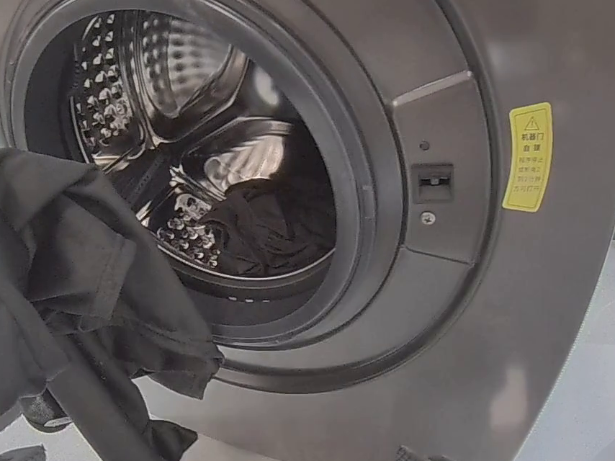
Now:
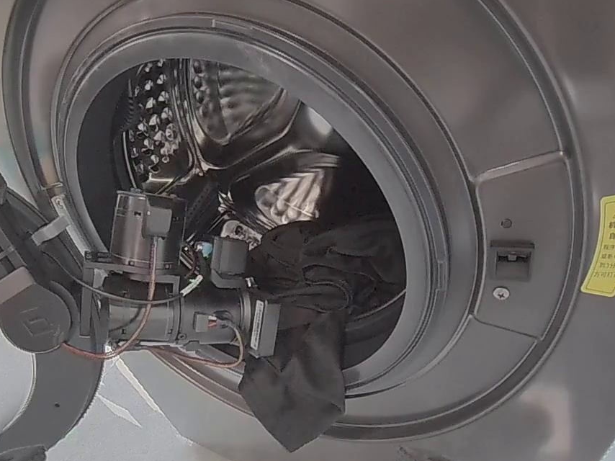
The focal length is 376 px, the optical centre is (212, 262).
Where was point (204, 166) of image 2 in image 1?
[156, 140]
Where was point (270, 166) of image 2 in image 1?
[219, 137]
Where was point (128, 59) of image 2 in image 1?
[70, 15]
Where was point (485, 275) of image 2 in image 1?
[411, 201]
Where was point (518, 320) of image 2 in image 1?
[447, 246]
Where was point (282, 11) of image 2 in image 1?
out of view
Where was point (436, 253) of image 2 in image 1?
[362, 181]
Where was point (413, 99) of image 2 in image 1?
[328, 33]
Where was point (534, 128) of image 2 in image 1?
[440, 51]
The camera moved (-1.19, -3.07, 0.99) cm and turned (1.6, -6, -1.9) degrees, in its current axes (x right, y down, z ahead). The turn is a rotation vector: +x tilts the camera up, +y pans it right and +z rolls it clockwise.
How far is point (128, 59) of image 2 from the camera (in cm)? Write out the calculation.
Match in image 1: (70, 15)
Lens distortion: too large to triangulate
Estimated depth ≈ 20.2 cm
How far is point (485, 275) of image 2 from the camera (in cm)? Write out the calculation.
Match in image 1: (411, 201)
Lens distortion: too large to triangulate
Estimated depth ≈ 16.7 cm
